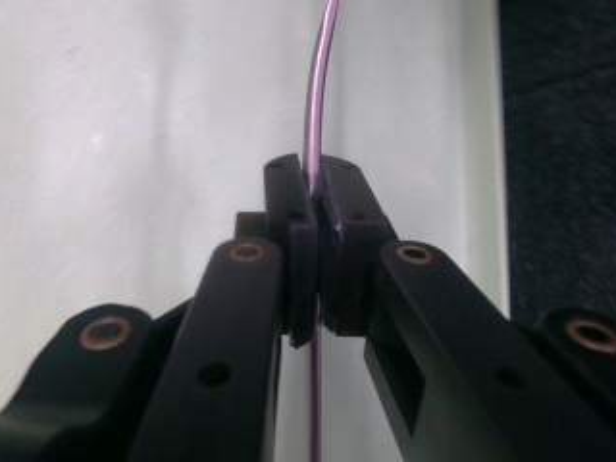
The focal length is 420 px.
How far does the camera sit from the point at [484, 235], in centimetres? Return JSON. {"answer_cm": 17.7}
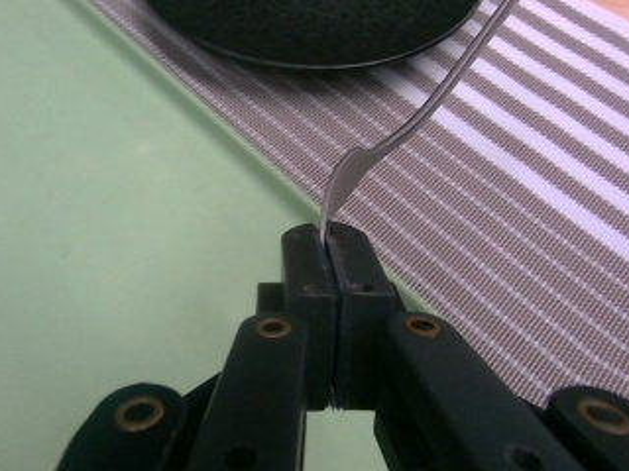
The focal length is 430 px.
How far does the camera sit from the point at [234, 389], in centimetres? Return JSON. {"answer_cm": 5.7}
